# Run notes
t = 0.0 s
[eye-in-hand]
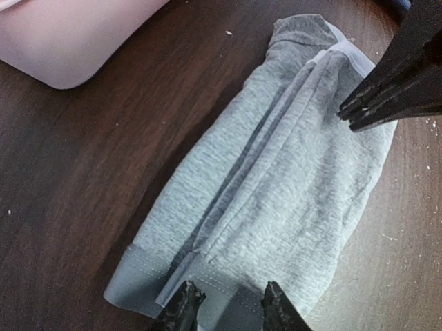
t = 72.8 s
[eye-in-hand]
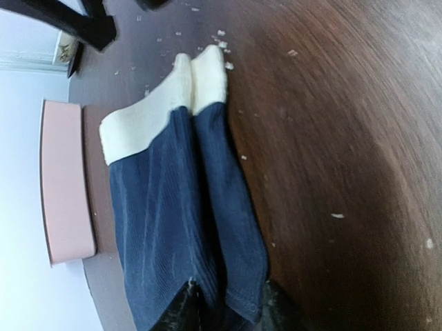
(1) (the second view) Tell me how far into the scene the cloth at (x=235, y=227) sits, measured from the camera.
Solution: 9.9 cm
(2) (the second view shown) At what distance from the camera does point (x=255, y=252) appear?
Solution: 9.5 cm
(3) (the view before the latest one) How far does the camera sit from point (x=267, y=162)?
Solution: 11.3 cm
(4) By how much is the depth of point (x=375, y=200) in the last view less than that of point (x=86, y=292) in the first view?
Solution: 3.6 cm
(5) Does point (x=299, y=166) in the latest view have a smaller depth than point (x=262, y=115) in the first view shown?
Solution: yes
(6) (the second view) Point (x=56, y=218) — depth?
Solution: 28.0 cm
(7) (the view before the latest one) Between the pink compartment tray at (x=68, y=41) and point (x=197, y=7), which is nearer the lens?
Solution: the pink compartment tray at (x=68, y=41)
